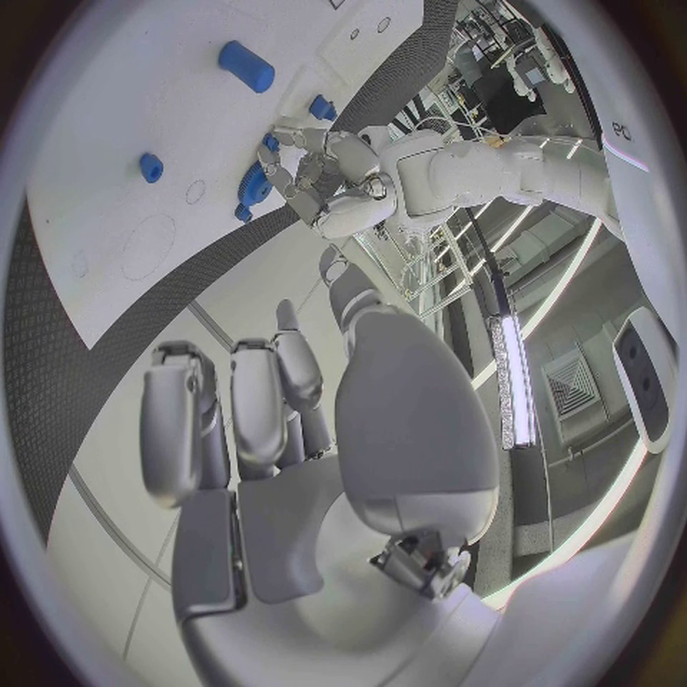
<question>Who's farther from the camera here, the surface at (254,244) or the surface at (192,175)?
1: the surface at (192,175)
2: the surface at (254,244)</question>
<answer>2</answer>
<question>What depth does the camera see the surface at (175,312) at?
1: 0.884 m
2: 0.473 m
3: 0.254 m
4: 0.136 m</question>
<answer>3</answer>
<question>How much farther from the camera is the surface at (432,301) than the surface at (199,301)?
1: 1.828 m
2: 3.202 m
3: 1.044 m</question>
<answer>1</answer>
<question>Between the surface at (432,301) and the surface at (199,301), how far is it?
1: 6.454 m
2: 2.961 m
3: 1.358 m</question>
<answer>2</answer>
